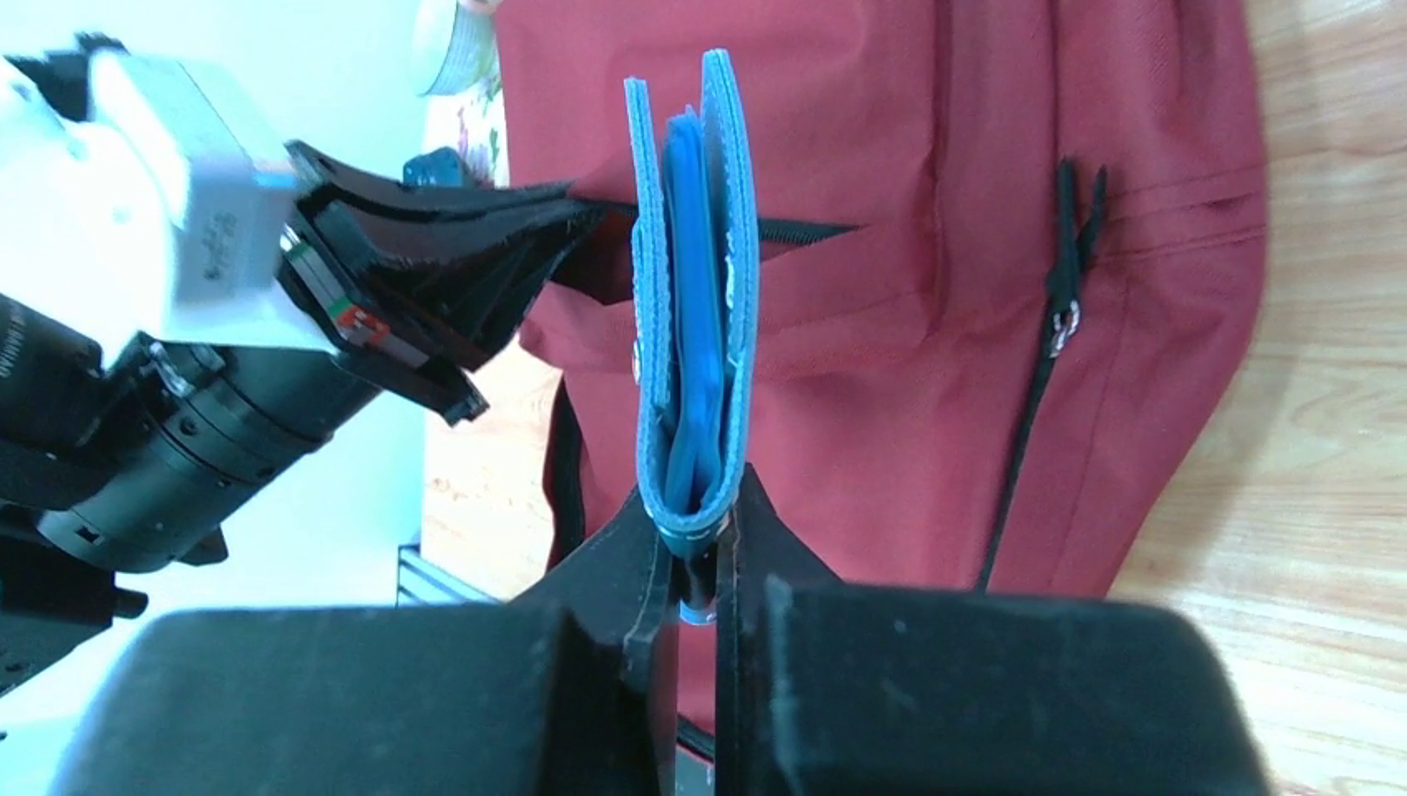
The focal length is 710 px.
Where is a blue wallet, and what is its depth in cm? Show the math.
Position in the image: (696, 256)
Edge pixels: (636, 306), (757, 302)
Size in pixels = sqrt((757 - 636)**2 + (306 - 302)**2) = 121 px
True size ~ 1.7 cm
Distance = focal length * true size / size in pixels = 710 * 1.7 / 121 = 10.0 cm
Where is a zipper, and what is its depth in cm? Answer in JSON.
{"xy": [1077, 236], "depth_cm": 20.9}
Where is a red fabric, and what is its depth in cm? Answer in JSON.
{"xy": [921, 100], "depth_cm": 20.8}
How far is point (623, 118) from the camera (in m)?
0.295
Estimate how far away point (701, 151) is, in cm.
9.9
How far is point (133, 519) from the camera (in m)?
0.222
